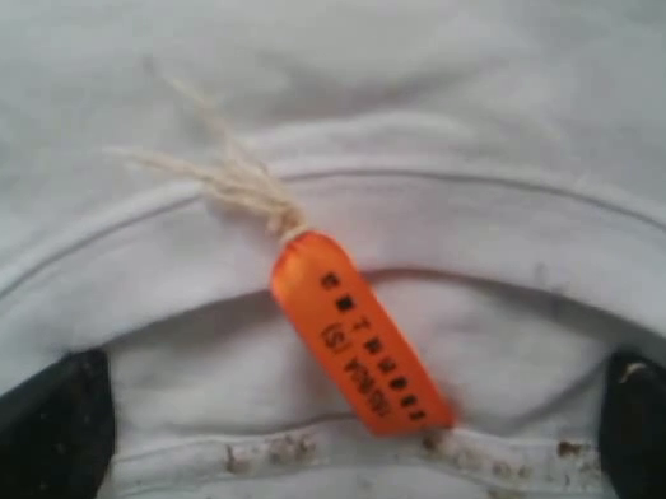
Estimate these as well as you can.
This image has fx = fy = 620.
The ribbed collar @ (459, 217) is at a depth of 4 in.
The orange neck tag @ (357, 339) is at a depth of 4 in.
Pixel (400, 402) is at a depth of 4 in.
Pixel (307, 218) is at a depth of 4 in.
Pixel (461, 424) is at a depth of 5 in.
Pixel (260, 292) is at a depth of 4 in.
